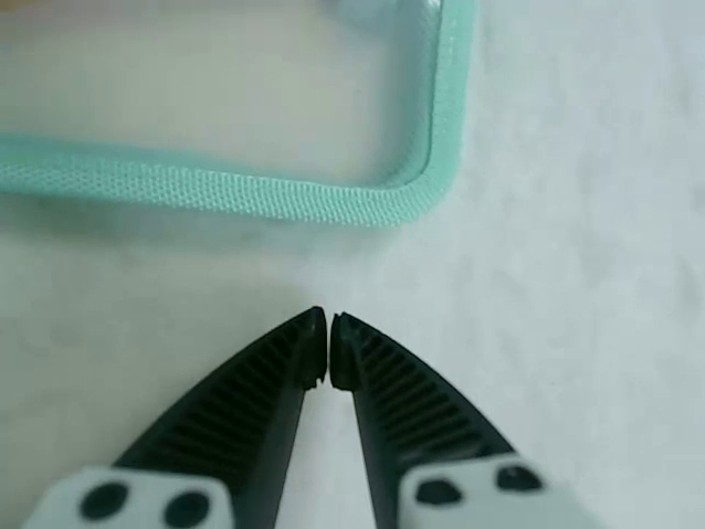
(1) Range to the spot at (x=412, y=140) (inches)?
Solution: approx. 6.4 inches
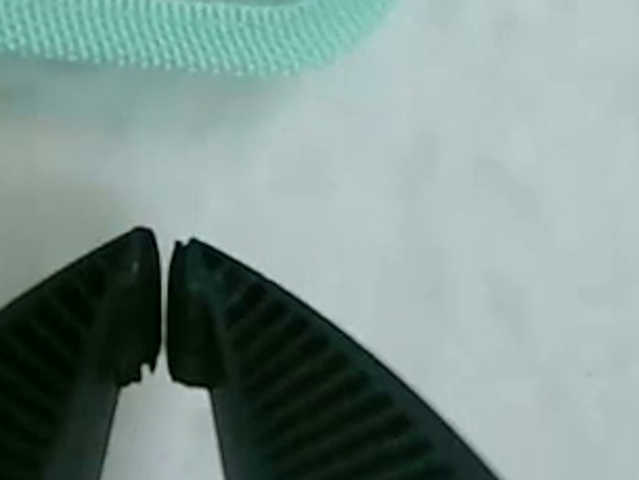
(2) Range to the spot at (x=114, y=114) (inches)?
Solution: approx. 6.0 inches
